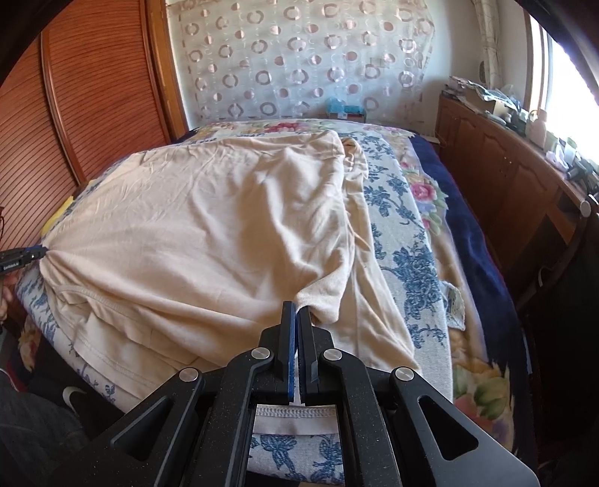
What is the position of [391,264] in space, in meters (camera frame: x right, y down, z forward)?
(0.083, 0.013, 0.181)

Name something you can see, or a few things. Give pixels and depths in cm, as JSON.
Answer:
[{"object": "patterned curtain", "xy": [299, 63], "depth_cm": 152.5}]

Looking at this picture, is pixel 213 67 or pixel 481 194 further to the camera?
pixel 213 67

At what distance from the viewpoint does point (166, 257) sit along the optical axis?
0.618 ft

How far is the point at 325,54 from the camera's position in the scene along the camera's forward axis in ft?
4.681

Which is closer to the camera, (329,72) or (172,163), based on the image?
(172,163)

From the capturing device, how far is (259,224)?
0.203 meters

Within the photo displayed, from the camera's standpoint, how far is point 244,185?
27.1 centimetres

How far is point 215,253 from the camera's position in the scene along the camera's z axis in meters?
0.193

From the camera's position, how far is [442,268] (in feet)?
1.571

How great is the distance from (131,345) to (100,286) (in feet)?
0.260

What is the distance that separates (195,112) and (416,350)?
261.2cm

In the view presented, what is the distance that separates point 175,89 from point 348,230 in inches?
99.27

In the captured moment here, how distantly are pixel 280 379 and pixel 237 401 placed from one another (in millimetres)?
18

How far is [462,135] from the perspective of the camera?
1.221 m

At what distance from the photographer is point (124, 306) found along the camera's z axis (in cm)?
15.2

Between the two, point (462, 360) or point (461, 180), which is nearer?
point (462, 360)

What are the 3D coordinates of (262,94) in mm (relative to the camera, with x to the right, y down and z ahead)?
(-277, -1424, 1790)
